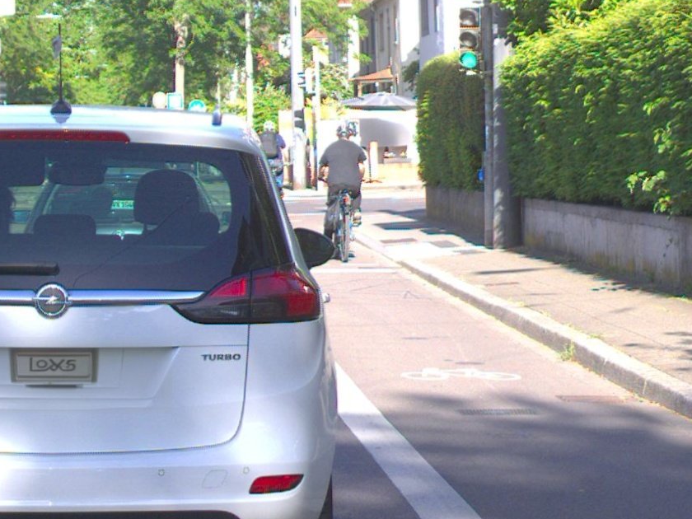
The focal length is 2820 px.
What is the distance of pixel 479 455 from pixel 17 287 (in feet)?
19.3

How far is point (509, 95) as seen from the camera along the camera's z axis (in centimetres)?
3862

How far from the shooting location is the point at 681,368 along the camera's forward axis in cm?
1799

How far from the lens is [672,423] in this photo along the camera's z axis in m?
15.7

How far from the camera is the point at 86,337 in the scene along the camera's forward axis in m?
8.37

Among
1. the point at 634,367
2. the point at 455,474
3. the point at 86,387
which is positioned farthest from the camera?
the point at 634,367

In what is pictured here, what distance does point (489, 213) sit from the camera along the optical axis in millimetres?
41334

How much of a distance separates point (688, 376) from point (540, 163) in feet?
55.7

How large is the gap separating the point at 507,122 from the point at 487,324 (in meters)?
15.2

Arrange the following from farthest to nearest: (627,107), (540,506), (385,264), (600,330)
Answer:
(385,264) → (627,107) → (600,330) → (540,506)

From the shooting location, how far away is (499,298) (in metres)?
26.6

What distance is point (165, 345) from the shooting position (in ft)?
27.7

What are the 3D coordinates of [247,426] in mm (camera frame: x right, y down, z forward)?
(-296, 499, 8530)

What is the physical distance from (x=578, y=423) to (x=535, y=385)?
2.32 meters

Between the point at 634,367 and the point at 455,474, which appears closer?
the point at 455,474

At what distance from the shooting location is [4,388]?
8394mm

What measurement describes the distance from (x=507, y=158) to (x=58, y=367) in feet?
104

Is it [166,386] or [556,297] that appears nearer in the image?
[166,386]

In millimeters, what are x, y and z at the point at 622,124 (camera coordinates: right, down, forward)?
(2768, -1339, 28203)

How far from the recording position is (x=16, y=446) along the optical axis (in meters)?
8.40

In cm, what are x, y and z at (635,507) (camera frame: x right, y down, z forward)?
(122, 104, 1196)

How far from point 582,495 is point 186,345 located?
4250 millimetres

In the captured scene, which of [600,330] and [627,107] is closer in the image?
[600,330]
